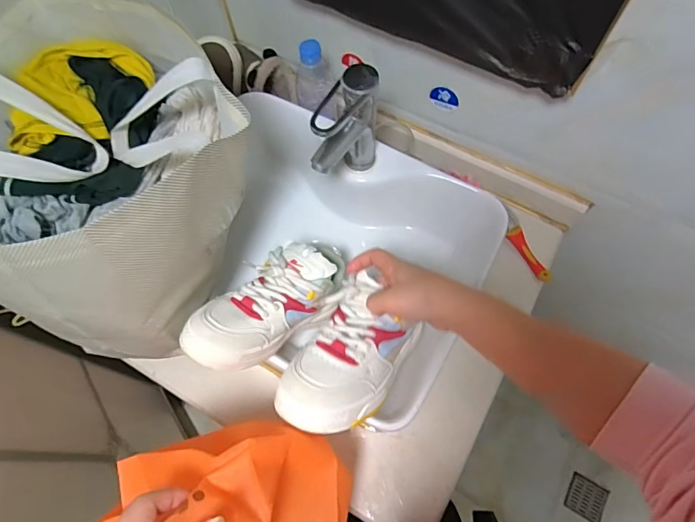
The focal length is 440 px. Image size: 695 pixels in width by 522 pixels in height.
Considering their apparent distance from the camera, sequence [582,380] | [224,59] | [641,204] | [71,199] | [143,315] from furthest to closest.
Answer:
[224,59] → [641,204] → [71,199] → [143,315] → [582,380]

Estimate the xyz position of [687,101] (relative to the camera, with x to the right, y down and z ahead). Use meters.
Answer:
(0.420, -0.197, 0.543)

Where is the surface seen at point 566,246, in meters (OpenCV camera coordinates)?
(0.384, -0.025, 0.769)

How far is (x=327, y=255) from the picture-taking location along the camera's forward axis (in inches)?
24.21

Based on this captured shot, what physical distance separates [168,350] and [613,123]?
65.5 centimetres

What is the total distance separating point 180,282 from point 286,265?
13.0 centimetres

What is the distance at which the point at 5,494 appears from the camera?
0.689 metres

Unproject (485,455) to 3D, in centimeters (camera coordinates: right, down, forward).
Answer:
(38.9, 54.8, 123.8)

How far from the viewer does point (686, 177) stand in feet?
2.026

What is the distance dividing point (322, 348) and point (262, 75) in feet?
1.775

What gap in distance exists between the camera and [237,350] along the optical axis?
476 mm

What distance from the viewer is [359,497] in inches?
23.41

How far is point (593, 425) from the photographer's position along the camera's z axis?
34.4 cm

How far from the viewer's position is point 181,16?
73.2 cm

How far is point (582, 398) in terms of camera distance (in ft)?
1.144

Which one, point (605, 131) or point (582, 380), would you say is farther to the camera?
point (605, 131)

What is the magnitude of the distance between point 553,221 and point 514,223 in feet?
0.218

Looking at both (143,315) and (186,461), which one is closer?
(186,461)

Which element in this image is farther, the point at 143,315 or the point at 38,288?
the point at 143,315

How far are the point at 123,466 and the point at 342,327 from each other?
0.250m

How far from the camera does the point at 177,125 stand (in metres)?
0.538

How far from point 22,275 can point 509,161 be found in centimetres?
64.8

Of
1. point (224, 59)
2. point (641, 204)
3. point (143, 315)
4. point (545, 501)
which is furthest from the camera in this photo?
point (545, 501)
